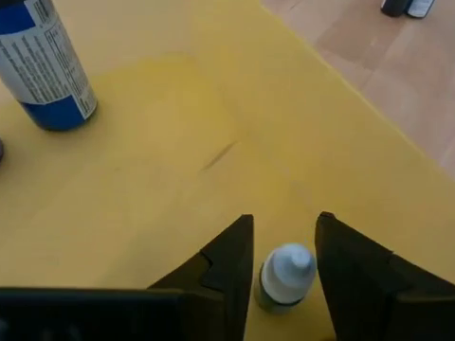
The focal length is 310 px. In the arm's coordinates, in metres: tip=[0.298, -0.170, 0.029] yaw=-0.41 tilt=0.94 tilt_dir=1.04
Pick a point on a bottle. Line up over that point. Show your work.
Bottle: pixel (14, 29)
Where the gripper would land: (257, 257)
Gap right in the image ≈ -0.104 m
Gap up in the image ≈ 0.065 m
Image right, in the arm's axes = (cos(yaw), sin(yaw)) = (cos(-0.41), sin(-0.41)) = (0.917, -0.399)
Image up, in the arm's axes = (-sin(yaw), cos(yaw)) = (0.399, 0.917)
Move = gap right · image right + gap up · image up = -0.104 · (0.917, -0.399) + 0.065 · (0.399, 0.917) = (-0.069, 0.101) m
Goal = tip + move = (0.298, -0.170) + (-0.069, 0.101) = (0.229, -0.069) m
Distance to move = √((-0.069)² + 0.101²) = 0.122 m
Lined up already (within 0.02 m)? 0.122 ≥ 0.02, so no
